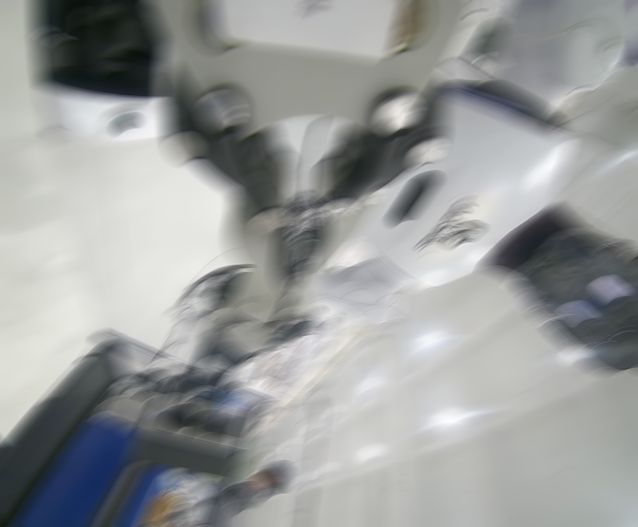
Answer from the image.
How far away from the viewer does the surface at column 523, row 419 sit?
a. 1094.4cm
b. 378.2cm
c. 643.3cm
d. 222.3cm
d
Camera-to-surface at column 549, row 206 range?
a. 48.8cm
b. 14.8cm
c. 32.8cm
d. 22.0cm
c
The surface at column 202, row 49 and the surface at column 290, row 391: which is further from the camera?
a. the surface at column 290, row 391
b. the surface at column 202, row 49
a
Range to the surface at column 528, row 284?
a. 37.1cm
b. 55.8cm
a
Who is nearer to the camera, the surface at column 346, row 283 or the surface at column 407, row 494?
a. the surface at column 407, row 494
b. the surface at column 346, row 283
b
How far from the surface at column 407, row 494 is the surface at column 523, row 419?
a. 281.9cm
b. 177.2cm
b
